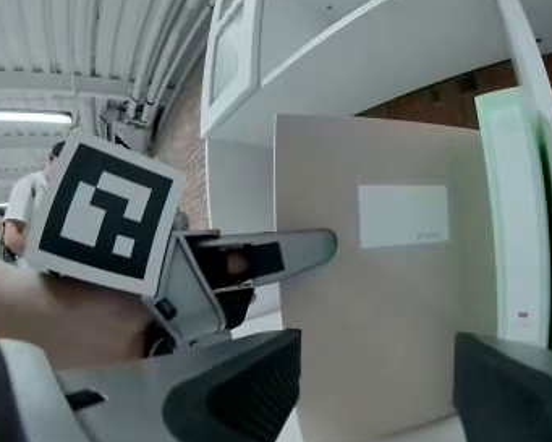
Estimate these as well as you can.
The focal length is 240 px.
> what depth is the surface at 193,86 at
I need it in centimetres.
around 204.1cm
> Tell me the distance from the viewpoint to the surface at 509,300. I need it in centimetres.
around 11.9cm
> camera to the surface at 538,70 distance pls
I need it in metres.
around 0.098m
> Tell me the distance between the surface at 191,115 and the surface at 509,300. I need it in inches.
around 88.9in
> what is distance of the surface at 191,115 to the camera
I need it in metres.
around 1.998m
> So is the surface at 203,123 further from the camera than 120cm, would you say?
no
